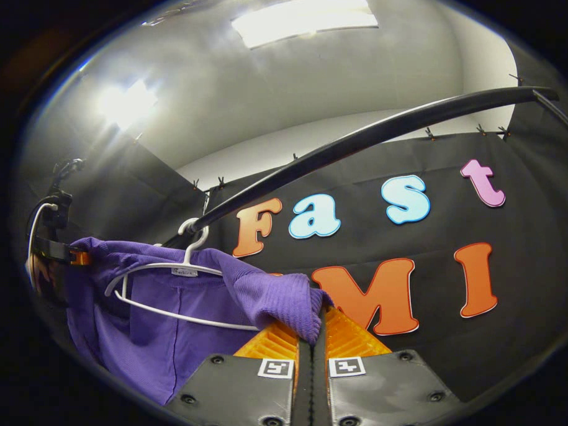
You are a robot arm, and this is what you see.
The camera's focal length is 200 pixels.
<question>Using depth, how far is pixel column 392, row 88 from the dark clothes rail @ column 357, row 137? Reply in plain English.</question>
<answer>Around 2.006 m, point to point.</answer>
<question>From this vantage point, how far off is the dark clothes rail @ column 357, row 137? Reply in plain English.</question>
<answer>That's 0.143 m.</answer>
<question>need distance pixel column 209, row 118 to pixel column 281, row 126
Reply in plain English.</question>
<answer>Best guess: 0.832 m.</answer>
<question>i need the depth for pixel column 368, row 140
Reply in plain English.</question>
<answer>Depth: 0.140 m.</answer>
<question>In three-dimensional space, how far apart are pixel column 457, row 275 and pixel column 368, row 140? Reply in plain English.</question>
<answer>Straight line: 0.680 m.</answer>
<question>Looking at this photo, what's the depth of pixel column 457, row 275? Reply in plain English.</question>
<answer>0.454 m.</answer>
<question>what depth is pixel column 281, row 126 at
Reply in plain English.</question>
<answer>That's 2.022 m.</answer>
